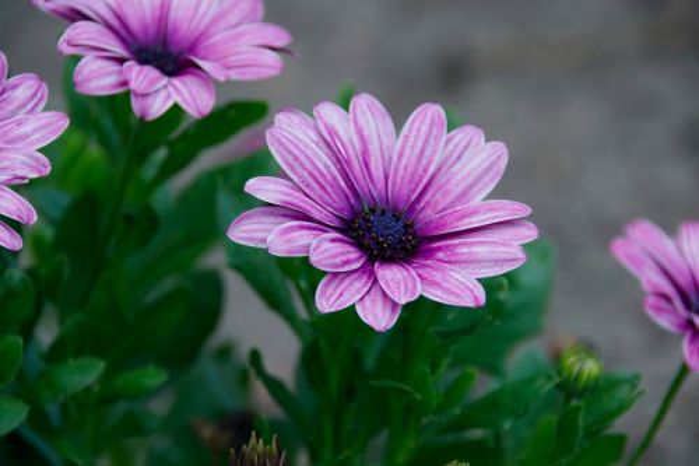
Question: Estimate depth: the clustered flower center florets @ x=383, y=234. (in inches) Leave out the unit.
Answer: 12.2

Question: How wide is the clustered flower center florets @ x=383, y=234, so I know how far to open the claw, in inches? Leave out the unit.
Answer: 0.5

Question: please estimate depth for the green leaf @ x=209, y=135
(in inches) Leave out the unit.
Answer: 13.5

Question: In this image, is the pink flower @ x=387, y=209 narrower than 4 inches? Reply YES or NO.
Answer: YES

